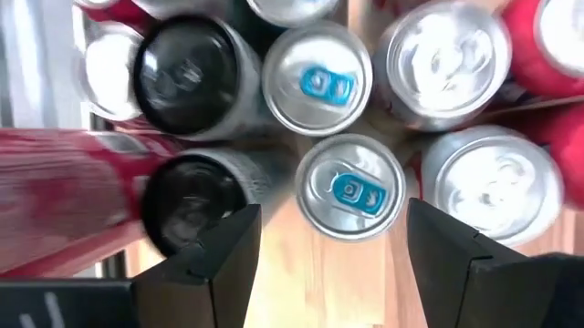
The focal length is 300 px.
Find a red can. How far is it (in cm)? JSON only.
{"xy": [76, 172], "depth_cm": 10.4}
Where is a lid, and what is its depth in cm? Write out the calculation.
Position in the image: (349, 174)
Edge pixels: (297, 187), (404, 187)
Span in pixels = 404 - 297 = 107 px
Real span ≈ 4.9 cm
Distance = focal length × real span / span in pixels = 300 × 4.9 / 107 = 13.7 cm
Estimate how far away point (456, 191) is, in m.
0.14
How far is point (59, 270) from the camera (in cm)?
10.6
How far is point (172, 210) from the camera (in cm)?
13.0
